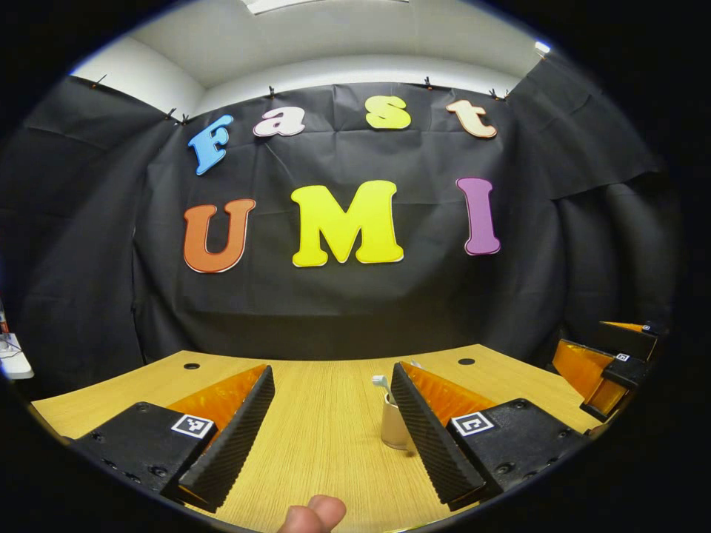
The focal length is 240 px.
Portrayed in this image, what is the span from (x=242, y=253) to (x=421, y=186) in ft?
2.041

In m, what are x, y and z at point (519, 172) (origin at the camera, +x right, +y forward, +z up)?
(0.653, 0.691, 0.418)

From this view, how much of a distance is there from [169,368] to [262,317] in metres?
0.334

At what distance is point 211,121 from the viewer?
717 mm

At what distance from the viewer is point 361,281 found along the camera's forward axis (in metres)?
0.668

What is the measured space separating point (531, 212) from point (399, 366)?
0.856 meters

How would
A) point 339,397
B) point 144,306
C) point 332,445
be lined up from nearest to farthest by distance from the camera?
1. point 332,445
2. point 339,397
3. point 144,306

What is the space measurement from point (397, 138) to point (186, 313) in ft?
3.304

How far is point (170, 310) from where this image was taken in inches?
24.13

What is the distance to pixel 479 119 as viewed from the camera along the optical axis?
76.0cm

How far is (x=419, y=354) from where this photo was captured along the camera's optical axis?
647mm

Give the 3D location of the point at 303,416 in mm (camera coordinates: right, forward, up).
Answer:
(-87, 338, -306)

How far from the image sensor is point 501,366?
478mm

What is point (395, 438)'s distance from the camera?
0.250 meters

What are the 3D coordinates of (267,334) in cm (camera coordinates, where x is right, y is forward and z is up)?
(-25.5, 63.4, -22.9)

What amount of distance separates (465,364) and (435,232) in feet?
1.470

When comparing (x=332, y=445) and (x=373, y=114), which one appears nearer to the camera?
(x=332, y=445)

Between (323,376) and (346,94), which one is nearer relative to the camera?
(323,376)

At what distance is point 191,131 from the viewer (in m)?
0.698

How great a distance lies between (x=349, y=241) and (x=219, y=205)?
1.534ft

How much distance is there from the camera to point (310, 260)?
668 millimetres

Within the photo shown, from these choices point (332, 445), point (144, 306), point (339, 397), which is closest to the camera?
point (332, 445)

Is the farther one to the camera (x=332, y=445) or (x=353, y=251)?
(x=353, y=251)
